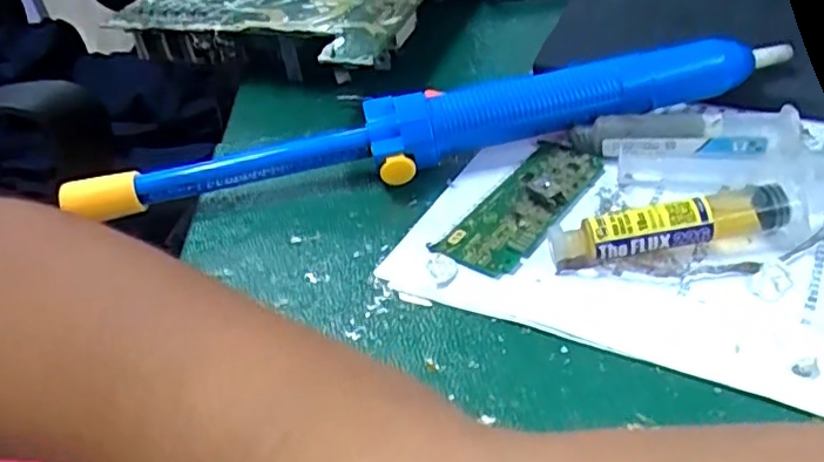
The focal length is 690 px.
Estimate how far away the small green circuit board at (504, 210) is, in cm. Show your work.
Edges: (464, 265), (587, 153)
Real span: about 6.9 cm
Apparent span = sqrt((587 - 464)^2 + (265 - 153)^2) = 166 px
Depth = focal length * real span / apparent span = 690 * 6.9 / 166 = 28.7 cm
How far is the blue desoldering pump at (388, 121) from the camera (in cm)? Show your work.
Edges: (96, 218), (748, 47)
Real span: about 29.9 cm
Apparent span = sqrt((748 - 96)^2 + (218 - 47)^2) = 674 px
Depth = focal length * real span / apparent span = 690 * 29.9 / 674 = 30.6 cm
